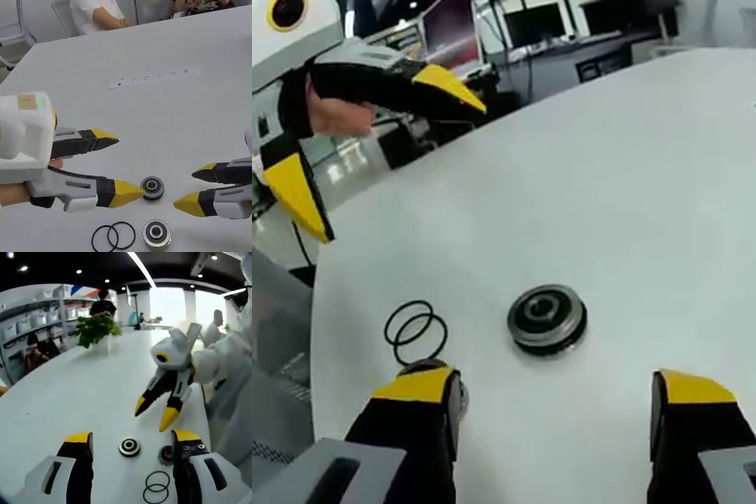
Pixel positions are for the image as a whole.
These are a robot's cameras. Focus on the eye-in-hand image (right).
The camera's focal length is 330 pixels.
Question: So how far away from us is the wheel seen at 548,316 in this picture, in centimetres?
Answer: 16.6 centimetres

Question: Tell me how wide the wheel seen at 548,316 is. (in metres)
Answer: 0.042 metres

